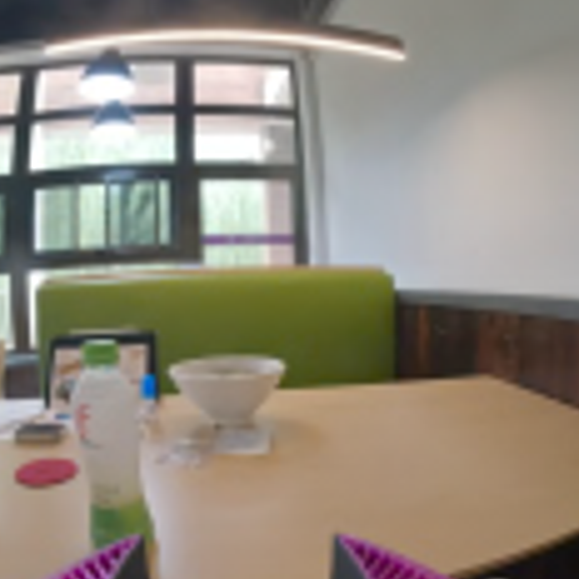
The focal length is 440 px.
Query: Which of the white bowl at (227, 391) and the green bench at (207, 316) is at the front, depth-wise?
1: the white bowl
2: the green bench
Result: 1
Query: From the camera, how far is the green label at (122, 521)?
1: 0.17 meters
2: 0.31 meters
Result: 2
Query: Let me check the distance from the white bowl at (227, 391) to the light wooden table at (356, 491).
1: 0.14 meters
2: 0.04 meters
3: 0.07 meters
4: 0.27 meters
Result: 4
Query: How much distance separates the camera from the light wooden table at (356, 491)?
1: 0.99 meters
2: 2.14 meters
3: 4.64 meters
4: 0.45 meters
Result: 4
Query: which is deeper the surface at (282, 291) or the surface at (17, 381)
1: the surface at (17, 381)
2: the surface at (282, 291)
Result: 1
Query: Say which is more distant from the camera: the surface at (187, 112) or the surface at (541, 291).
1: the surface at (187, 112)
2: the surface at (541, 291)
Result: 1
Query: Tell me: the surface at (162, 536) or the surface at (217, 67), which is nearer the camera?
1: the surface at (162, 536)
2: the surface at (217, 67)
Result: 1
